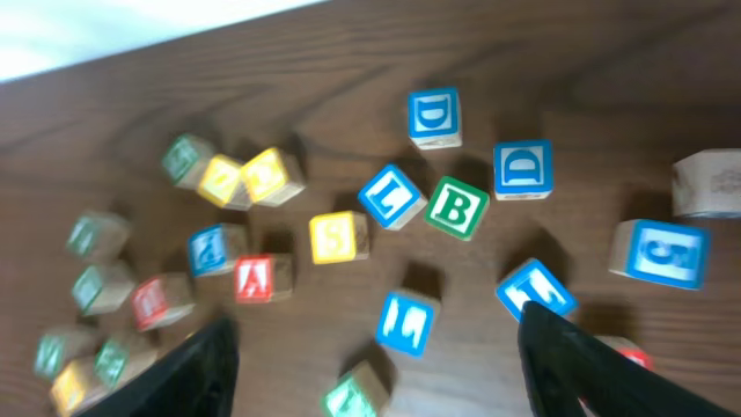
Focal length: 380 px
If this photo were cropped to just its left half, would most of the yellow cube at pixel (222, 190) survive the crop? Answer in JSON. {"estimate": "yes"}
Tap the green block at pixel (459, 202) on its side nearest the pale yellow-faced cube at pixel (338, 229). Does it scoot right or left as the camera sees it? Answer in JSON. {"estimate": "right"}
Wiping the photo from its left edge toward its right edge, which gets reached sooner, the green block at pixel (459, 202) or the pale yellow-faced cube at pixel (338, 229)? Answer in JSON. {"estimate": "the pale yellow-faced cube"}
